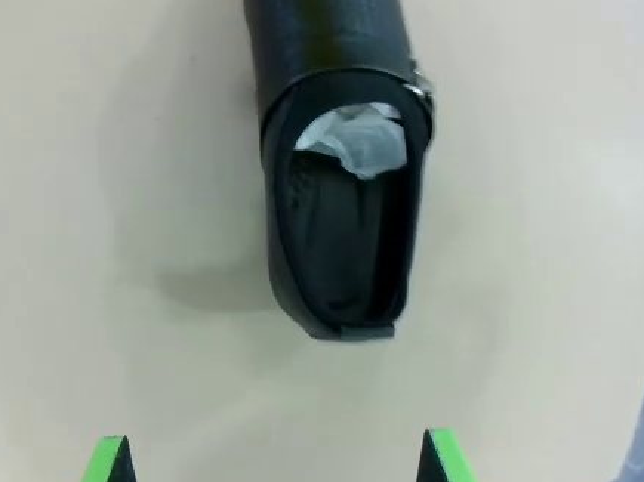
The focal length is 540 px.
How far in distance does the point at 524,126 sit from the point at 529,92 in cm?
2.3

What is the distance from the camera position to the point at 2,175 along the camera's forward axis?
0.270m

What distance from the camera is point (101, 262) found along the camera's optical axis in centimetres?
29.3

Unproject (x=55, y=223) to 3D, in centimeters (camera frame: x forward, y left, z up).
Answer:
(28.3, 15.2, 1.2)

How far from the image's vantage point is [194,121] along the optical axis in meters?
0.291

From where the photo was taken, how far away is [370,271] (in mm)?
244

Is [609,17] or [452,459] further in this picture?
[609,17]

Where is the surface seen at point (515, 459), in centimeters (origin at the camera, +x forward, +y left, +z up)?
(38.8, -15.9, -17.0)

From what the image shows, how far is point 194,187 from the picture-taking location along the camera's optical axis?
29.7cm

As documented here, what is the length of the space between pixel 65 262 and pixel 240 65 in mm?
151

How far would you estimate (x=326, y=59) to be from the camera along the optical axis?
0.711 ft

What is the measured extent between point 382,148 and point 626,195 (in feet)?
0.790

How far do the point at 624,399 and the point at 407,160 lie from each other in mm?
329

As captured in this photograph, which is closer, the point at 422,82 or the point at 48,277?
the point at 422,82

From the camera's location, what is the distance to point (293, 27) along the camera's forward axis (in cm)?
22.8

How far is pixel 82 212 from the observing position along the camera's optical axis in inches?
11.23

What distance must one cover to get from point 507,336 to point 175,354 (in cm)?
22.6

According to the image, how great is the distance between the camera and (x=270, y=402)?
331mm

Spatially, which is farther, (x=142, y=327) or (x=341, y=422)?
(x=341, y=422)

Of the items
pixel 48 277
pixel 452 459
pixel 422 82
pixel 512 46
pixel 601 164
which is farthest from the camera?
pixel 601 164

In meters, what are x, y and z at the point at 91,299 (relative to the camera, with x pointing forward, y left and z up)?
(0.295, 0.135, -0.033)

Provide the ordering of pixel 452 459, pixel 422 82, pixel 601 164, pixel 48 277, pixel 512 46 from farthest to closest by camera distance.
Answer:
pixel 601 164
pixel 512 46
pixel 48 277
pixel 422 82
pixel 452 459

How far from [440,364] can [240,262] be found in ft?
0.500
